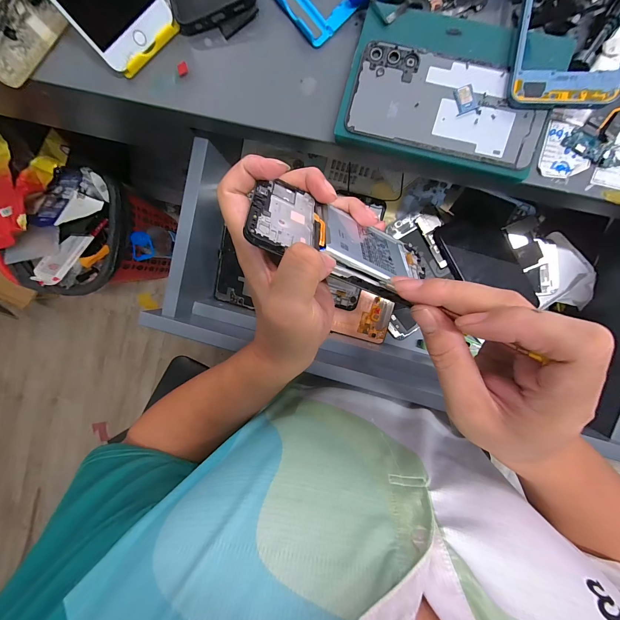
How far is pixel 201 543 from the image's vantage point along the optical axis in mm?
163

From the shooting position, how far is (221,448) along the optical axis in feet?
0.82

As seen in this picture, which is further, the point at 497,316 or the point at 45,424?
the point at 45,424

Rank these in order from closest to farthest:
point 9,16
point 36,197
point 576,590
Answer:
1. point 576,590
2. point 9,16
3. point 36,197

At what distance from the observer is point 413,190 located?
15.53 inches

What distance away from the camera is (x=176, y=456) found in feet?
0.96

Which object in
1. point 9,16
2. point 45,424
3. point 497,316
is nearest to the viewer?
point 497,316

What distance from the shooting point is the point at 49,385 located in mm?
1136

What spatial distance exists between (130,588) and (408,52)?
0.40m

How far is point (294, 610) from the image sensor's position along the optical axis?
0.467 feet

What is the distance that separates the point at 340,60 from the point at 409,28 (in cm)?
6.0

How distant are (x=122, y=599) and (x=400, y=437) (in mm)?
215

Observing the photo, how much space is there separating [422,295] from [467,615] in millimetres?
167

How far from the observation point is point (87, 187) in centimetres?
69.7

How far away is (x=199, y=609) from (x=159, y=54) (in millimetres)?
420

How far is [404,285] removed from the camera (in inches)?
7.01

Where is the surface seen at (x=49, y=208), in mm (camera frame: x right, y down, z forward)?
(-604, -235, 681)

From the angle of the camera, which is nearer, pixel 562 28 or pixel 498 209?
pixel 562 28

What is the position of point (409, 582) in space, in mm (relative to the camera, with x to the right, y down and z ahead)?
(50, 136, 146)

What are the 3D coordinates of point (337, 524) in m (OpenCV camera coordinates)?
(0.017, 0.132, 0.181)

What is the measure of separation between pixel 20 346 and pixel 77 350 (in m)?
0.24

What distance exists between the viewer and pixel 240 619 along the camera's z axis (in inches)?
5.42
